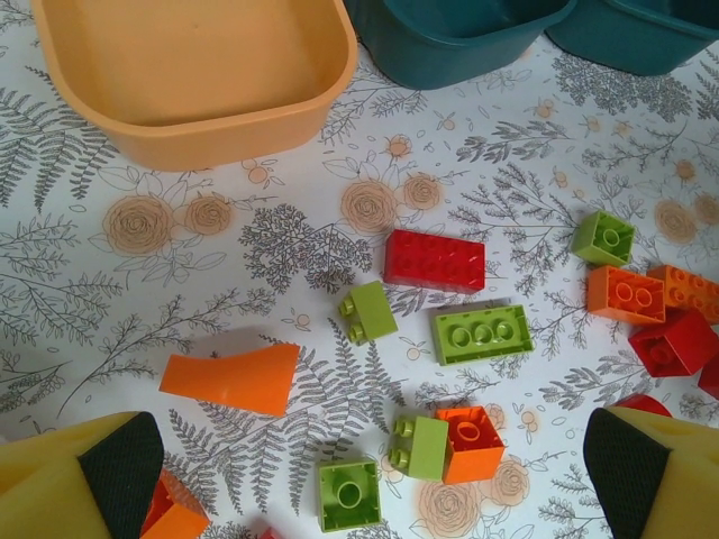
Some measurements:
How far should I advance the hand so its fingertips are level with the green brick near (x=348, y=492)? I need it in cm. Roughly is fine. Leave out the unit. 9
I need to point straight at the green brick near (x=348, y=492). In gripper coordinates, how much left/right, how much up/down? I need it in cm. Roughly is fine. 1 to the left, 14 down
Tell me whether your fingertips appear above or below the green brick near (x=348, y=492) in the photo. above
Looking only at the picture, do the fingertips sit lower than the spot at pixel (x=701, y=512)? no
